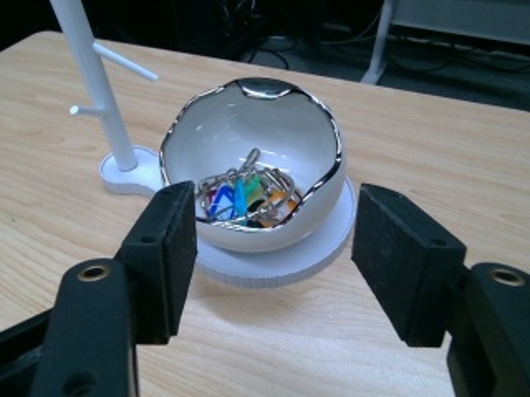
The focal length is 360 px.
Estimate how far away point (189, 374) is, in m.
0.242
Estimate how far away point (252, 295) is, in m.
0.277
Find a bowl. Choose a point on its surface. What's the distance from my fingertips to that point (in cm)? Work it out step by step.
Where the fingertips would meet: at (274, 219), depth ~ 11.2 cm
Bowl: at (252, 119), depth ~ 31.7 cm
Forward = object depth - fingertip depth = 31.7 - 11.2 = 20.5 cm
Right of the fingertips ~ -0.3 cm
Down from the fingertips ~ -7.5 cm
Distance = sqrt(forward**2 + right**2 + down**2) = sqrt(20.5**2 + (-0.3)**2 + (-7.5)**2) = 21.8 cm
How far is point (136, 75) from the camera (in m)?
0.523
